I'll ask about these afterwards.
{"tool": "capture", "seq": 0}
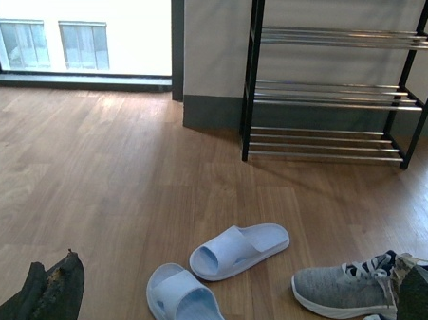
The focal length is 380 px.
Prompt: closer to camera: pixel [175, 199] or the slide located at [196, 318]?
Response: the slide located at [196, 318]

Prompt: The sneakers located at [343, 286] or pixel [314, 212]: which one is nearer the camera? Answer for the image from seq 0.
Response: the sneakers located at [343, 286]

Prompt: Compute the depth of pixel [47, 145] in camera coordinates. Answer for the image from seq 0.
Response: 121.8cm

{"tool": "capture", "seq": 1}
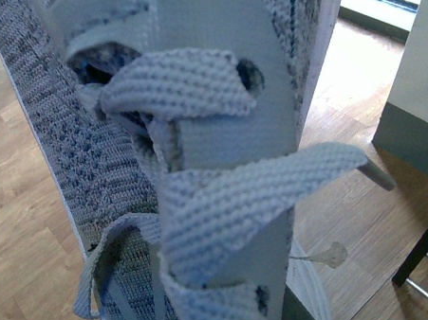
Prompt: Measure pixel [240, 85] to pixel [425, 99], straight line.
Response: 69.0cm

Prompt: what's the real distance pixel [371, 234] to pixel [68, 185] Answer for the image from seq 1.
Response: 65.4cm

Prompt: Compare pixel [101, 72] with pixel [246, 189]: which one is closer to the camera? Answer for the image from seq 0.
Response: pixel [246, 189]

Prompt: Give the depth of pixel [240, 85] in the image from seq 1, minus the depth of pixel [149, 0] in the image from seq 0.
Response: -155.3cm

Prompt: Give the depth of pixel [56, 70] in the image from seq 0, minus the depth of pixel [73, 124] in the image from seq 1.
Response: 165.1cm

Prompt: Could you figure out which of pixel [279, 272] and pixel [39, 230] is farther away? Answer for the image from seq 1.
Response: pixel [39, 230]

